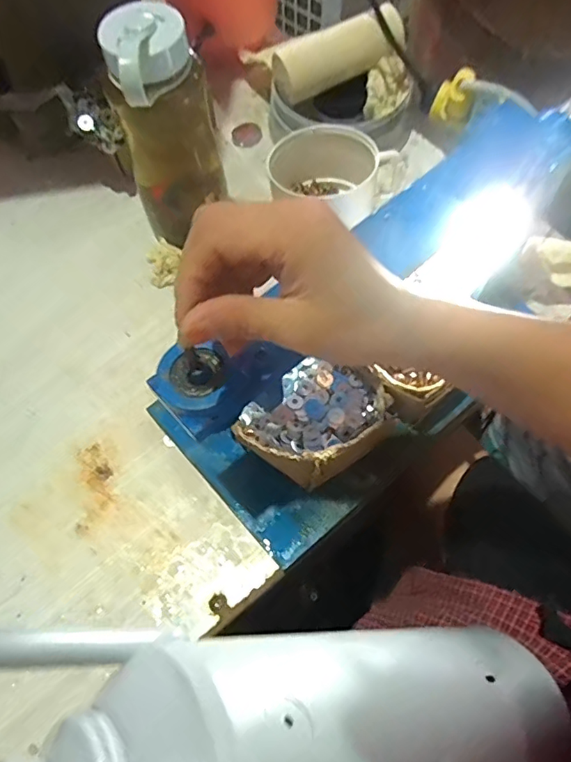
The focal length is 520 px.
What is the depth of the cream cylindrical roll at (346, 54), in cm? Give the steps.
Edge pixels: (272, 81), (404, 25)
Actual size ~ 15.8 cm
Size in pixels = sqrt((404 - 272)**2 + (81 - 25)**2) = 143 px
Depth = focal length * actual size / size in pixels = 520 * 15.8 / 143 = 57.5 cm
